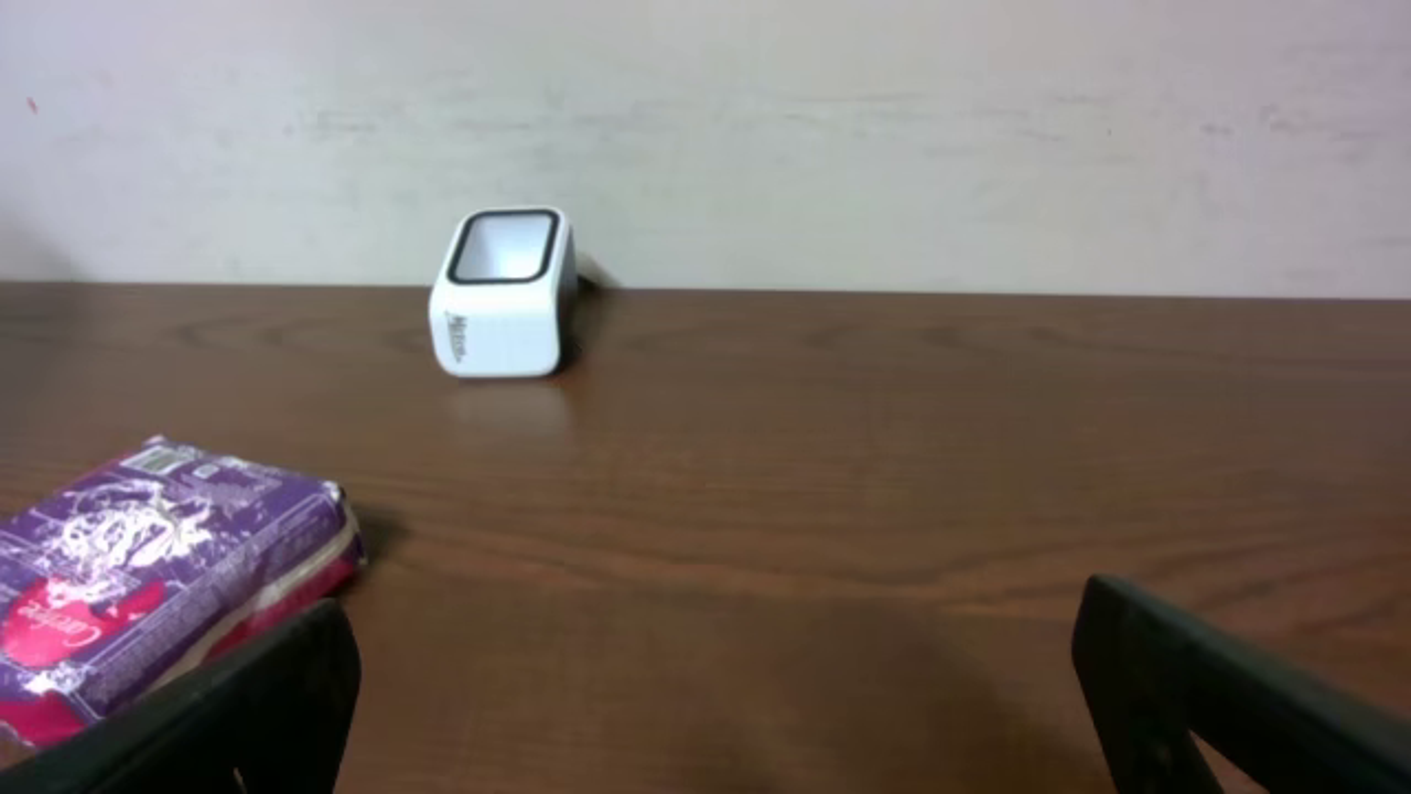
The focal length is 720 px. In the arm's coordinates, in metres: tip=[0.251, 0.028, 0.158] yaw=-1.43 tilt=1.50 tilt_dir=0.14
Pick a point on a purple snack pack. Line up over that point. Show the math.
Purple snack pack: pixel (192, 541)
Where the gripper would land: below the picture
Error right in the picture ≈ -0.205 m
Error up in the picture ≈ 0.150 m
Picture right, in the arm's axes = (cos(yaw), sin(yaw)) = (cos(-1.43), sin(-1.43)) = (0.140, -0.990)
Picture up, in the arm's axes = (-sin(yaw), cos(yaw)) = (0.990, 0.140)
Move = error right × picture right + error up × picture up = -0.205 × (0.140, -0.990) + 0.150 × (0.990, 0.140) = (0.120, 0.224) m
New position = tip + move = (0.251, 0.028) + (0.120, 0.224) = (0.371, 0.252) m
Length of the move = √(0.120² + 0.224²) = 0.254 m
Lined up to begin with (within 0.02 m)? 0.254 ≥ 0.02, so no
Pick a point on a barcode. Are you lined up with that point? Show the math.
Barcode: pixel (159, 459)
Where the gripper would land: below the picture
Error right in the picture ≈ -0.260 m
Error up in the picture ≈ 0.211 m
Picture right, in the arm's axes = (cos(yaw), sin(yaw)) = (cos(-1.43), sin(-1.43)) = (0.140, -0.990)
Picture up, in the arm's axes = (-sin(yaw), cos(yaw)) = (0.990, 0.140)
Move = error right × picture right + error up × picture up = -0.260 × (0.140, -0.990) + 0.211 × (0.990, 0.140) = (0.172, 0.287) m
New position = tip + move = (0.251, 0.028) + (0.172, 0.287) = (0.423, 0.315) m
Length of the move = √(0.172² + 0.287²) = 0.335 m
Lined up (within 0.02 m)? 0.335 ≥ 0.02, so no
